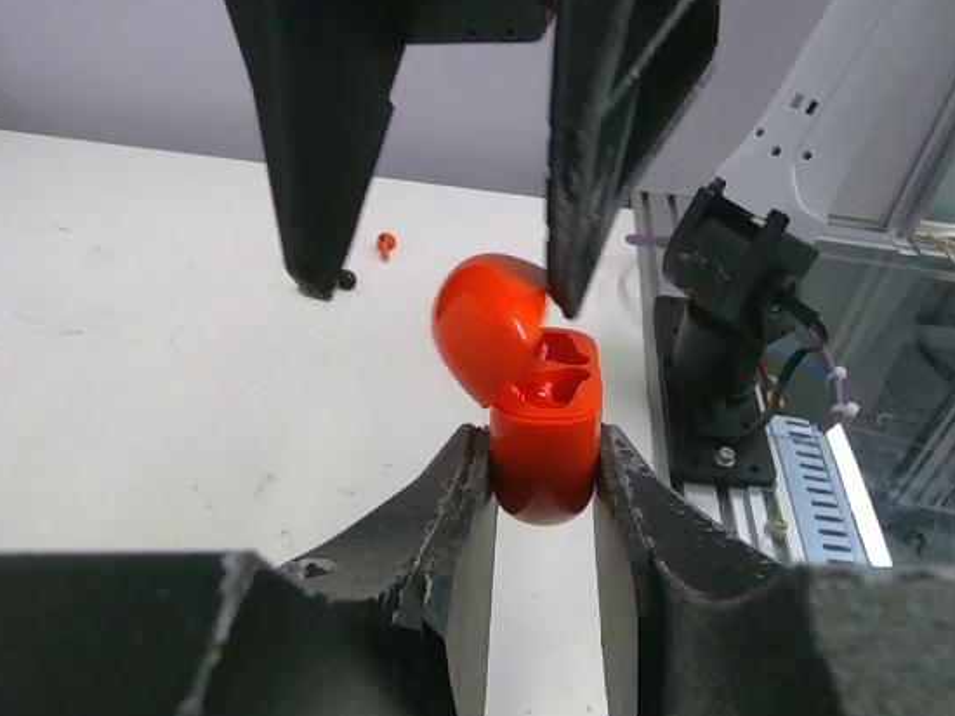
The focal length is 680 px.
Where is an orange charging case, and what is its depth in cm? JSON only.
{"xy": [532, 371], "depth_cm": 12.5}
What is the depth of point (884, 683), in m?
0.030
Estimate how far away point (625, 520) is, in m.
0.092
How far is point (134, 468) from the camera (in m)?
0.397
